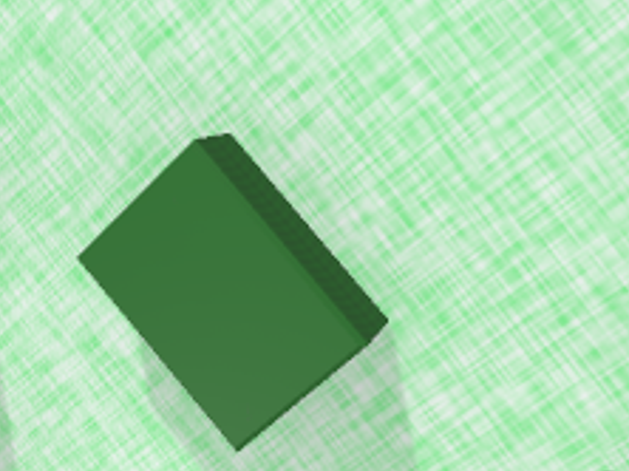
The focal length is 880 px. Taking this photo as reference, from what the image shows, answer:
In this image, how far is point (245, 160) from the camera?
0.23 metres

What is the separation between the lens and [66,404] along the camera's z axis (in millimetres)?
269

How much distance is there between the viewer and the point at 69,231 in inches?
10.14

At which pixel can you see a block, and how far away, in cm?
(230,287), 21.8 cm

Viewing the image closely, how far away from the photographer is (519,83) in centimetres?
21.0

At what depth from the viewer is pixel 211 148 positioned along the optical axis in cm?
21.8

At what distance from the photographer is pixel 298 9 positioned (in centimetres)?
22.4

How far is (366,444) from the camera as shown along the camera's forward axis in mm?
240

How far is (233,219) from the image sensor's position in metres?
0.21
